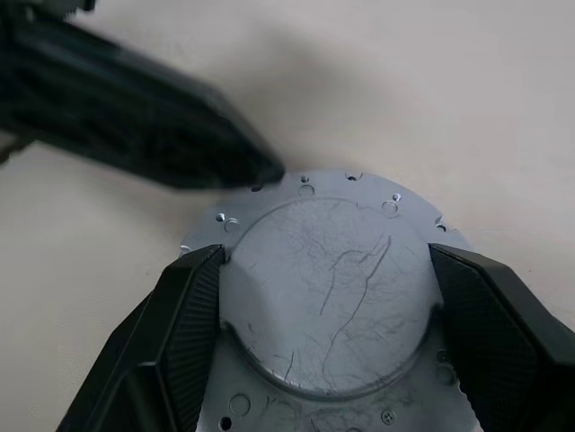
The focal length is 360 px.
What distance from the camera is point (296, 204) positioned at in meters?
0.11

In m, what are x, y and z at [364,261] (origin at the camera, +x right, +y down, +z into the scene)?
(0.021, 0.012, 0.094)

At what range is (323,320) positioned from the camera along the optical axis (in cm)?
8.6

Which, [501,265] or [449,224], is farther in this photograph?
[449,224]

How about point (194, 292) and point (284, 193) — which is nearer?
point (194, 292)

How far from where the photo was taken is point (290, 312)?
8.7 centimetres

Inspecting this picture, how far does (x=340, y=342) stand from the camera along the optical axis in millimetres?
83

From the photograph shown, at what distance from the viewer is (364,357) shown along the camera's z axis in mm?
81

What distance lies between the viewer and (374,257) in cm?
9.5

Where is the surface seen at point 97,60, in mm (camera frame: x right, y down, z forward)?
(-39, -32, 73)

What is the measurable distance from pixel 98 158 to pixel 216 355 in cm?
5.4

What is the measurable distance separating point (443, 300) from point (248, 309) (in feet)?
0.16

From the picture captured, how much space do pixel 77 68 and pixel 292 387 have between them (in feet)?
0.27

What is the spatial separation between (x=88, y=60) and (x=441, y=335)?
0.10 m

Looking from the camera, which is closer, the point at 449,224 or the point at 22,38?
the point at 22,38

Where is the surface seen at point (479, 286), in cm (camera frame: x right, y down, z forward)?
(3.9, 1.4, 7.2)

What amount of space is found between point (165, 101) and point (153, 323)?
0.05m

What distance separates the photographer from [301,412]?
0.251ft

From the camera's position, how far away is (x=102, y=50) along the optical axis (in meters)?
0.07

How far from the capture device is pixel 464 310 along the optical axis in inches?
3.05

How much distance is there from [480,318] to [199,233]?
74 mm
